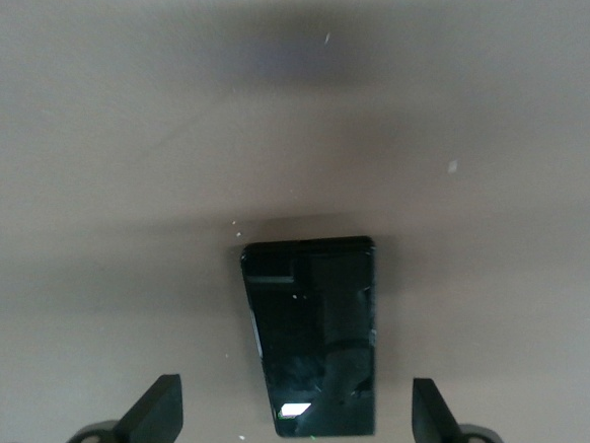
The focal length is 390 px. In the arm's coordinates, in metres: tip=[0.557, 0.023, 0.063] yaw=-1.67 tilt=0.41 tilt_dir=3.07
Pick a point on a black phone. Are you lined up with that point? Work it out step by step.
Black phone: pixel (309, 288)
Going straight down, the gripper lands at: (304, 296)
Error right in the picture ≈ 0.003 m
Error up in the picture ≈ 0.005 m
Picture right, in the arm's axes = (cos(yaw), sin(yaw)) = (cos(-1.67), sin(-1.67)) = (-0.099, -0.995)
Picture up, in the arm's axes = (-sin(yaw), cos(yaw)) = (0.995, -0.099)
Move = error right × picture right + error up × picture up = 0.003 × (-0.099, -0.995) + 0.005 × (0.995, -0.099) = (0.005, -0.003) m
Goal = tip + move = (0.557, 0.023) + (0.005, -0.003) = (0.562, 0.020) m
Length of the move = √(0.005² + (-0.003)²) = 0.006 m
Lined up (within 0.02 m)? 0.006 < 0.02, so yes
